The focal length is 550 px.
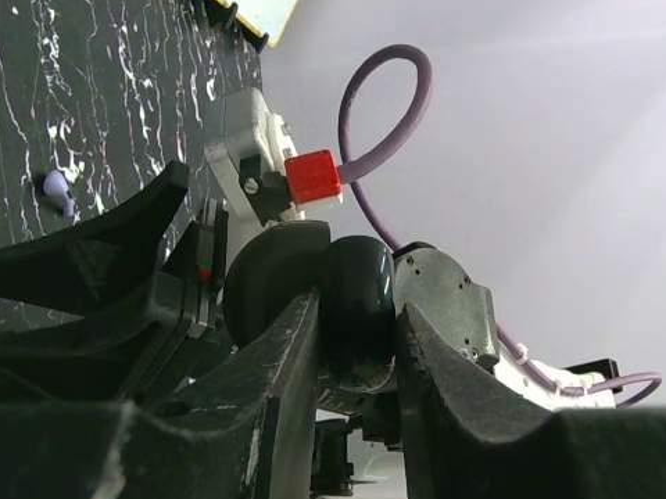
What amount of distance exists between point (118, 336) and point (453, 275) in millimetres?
143

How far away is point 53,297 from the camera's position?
0.933 feet

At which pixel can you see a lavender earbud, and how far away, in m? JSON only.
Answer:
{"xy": [57, 186], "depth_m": 0.348}

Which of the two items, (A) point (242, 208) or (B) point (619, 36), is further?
(B) point (619, 36)

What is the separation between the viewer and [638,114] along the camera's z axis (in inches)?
32.29

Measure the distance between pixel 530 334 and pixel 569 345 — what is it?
0.217 feet

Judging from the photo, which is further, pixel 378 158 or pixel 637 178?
pixel 637 178

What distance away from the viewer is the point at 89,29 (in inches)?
16.16

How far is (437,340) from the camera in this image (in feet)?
0.370

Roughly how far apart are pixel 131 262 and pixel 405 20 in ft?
2.417

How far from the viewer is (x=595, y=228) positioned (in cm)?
85.1

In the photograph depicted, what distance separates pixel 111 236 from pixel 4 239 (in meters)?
0.091

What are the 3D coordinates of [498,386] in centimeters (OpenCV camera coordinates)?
(2.6, 2.2, 8.5)

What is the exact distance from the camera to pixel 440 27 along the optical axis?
86.3 cm

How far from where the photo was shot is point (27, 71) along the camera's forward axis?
34.1 cm

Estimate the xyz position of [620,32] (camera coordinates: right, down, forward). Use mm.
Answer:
(452, -341, 815)

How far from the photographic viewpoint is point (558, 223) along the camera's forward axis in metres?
0.861

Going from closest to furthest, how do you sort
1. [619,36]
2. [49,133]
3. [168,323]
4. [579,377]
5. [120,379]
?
[168,323] → [120,379] → [49,133] → [579,377] → [619,36]
